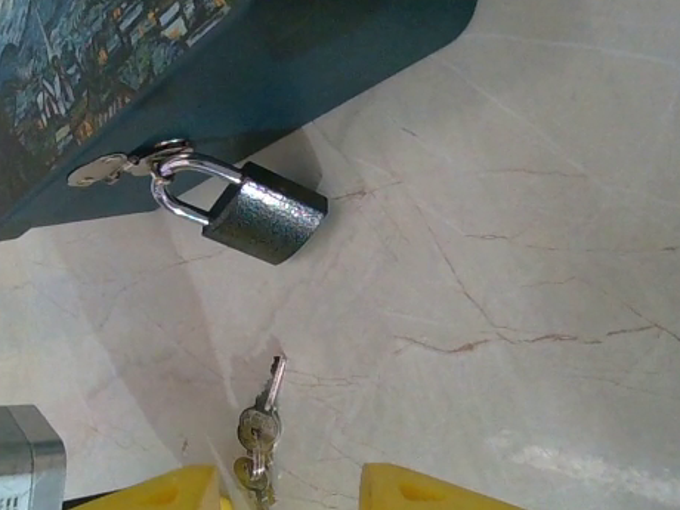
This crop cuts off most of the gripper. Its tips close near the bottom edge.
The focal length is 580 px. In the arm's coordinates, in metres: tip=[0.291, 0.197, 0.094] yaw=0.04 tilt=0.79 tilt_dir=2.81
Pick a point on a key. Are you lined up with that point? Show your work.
Key: at (257, 484)
Going straight down, the gripper lands at: (504, 359)
Offset right in the picture ≈ -0.096 m
Offset up in the picture ≈ -0.076 m
Picture right, in the arm's axes = (cos(yaw), sin(yaw)) = (cos(0.04), sin(0.04)) = (0.999, 0.040)
Picture up, in the arm's axes = (-sin(yaw), cos(yaw)) = (-0.040, 0.999)
Move = offset right × picture right + offset up × picture up = -0.096 × (0.999, 0.040) + (-0.076) × (-0.040, 0.999) = (-0.093, -0.080) m
Goal = tip + move = (0.291, 0.197) + (-0.093, -0.080) = (0.198, 0.117) m
Distance to move = √((-0.093)² + (-0.080)²) = 0.123 m
Lined up (within 0.02 m)? 0.123 ≥ 0.02, so no
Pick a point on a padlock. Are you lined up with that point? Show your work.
Padlock: at (263, 215)
Going straight down, the gripper lands at: (504, 359)
Offset right in the picture ≈ -0.066 m
Offset up in the picture ≈ 0.036 m
Picture right, in the arm's axes = (cos(yaw), sin(yaw)) = (cos(0.04), sin(0.04)) = (0.999, 0.040)
Picture up, in the arm's axes = (-sin(yaw), cos(yaw)) = (-0.040, 0.999)
Move = offset right × picture right + offset up × picture up = -0.066 × (0.999, 0.040) + 0.036 × (-0.040, 0.999) = (-0.067, 0.033) m
Goal = tip + move = (0.291, 0.197) + (-0.067, 0.033) = (0.224, 0.230) m
Distance to move = √((-0.067)² + 0.033²) = 0.075 m
Lined up (within 0.02 m)? 0.075 ≥ 0.02, so no
